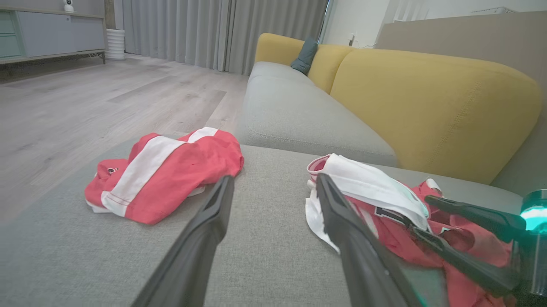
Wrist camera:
Distance of the point at x=290, y=53 from the lens? A rough figure will do. Maybe 8 feet.
Which is nearer to the camera, would you say: the point at x=183, y=12 or the point at x=109, y=47? The point at x=109, y=47 is nearer the lens.
What is the depth value of the point at x=259, y=53? A rough figure will do. Roughly 9 feet from the viewpoint.
how far is it the point at x=444, y=275 to the point at x=109, y=47
A rough figure will do. Just about 12 feet.
how far apart the point at x=183, y=12 and the point at x=272, y=271
A rough figure will do. 13 feet or so.
Is the point at x=272, y=271 out past 1 foot from the camera? no
is the point at x=444, y=275 further away than 0.3 feet from cam yes
